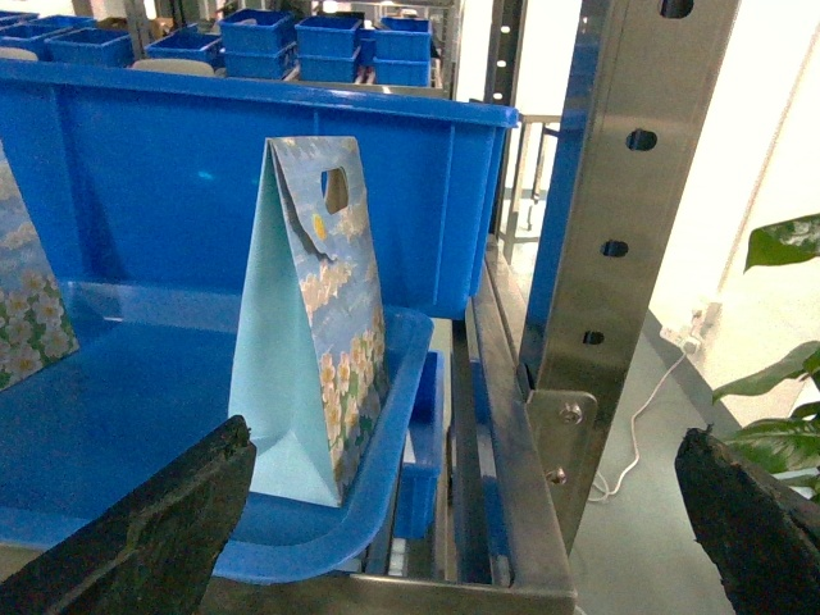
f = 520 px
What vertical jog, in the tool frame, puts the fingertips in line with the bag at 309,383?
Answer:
down: 6.6 cm
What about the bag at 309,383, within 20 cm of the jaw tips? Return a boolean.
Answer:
true
